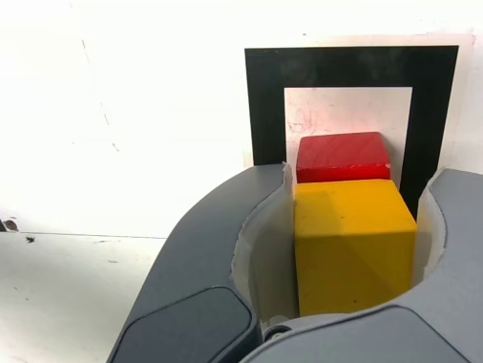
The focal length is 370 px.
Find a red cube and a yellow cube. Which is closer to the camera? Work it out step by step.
Red cube: at (340, 156), depth ≈ 16.6 cm
Yellow cube: at (351, 245), depth ≈ 11.8 cm
Compare the depths: 11.8 < 16.6
Closer: yellow cube
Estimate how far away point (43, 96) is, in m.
0.195
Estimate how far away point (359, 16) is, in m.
0.163
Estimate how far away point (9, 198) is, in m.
0.229
